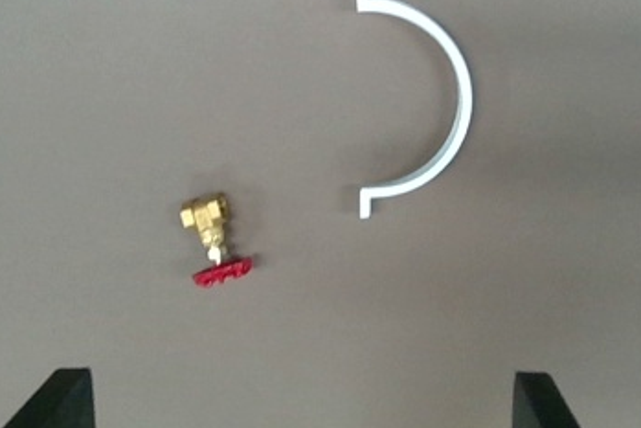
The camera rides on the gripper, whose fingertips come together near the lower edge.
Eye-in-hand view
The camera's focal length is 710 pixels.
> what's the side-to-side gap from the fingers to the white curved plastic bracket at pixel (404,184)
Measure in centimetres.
5.7 centimetres to the right
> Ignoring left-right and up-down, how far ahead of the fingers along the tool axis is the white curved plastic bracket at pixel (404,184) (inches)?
16.9 inches
